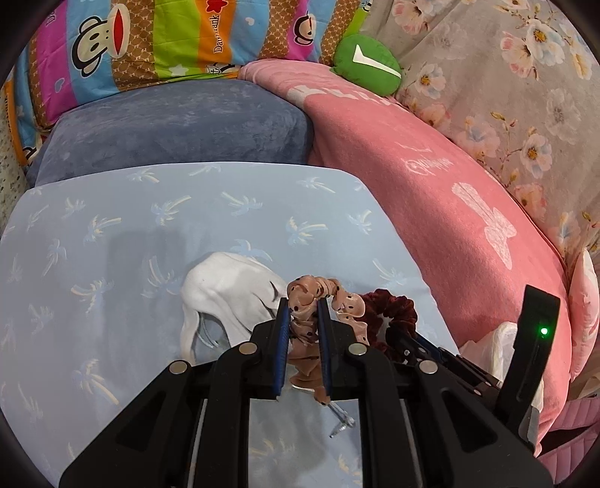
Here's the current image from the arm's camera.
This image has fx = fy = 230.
**Question:** Which is further into the scene, the surface at (190, 187) or the surface at (356, 136)? Use a full sentence.
**Answer:** Of the surface at (190, 187) and the surface at (356, 136), the one with the larger depth is the surface at (356, 136).

**Question:** Which one is farther, camera-wise: the surface at (292, 237) or the surface at (151, 312)? Use a full sentence.
**Answer:** Given the surface at (292, 237) and the surface at (151, 312), the farther one from the lens is the surface at (292, 237).

**Question:** If I'm looking through this camera, how far away is the surface at (340, 314) in centimeters? Use a full sentence.
**Answer:** Looking through the camera, the surface at (340, 314) is about 14.3cm away.

**Question:** For this image, is the camera closer to the surface at (450, 278) or not, when compared with the surface at (274, 404)?
**Answer:** Nope.

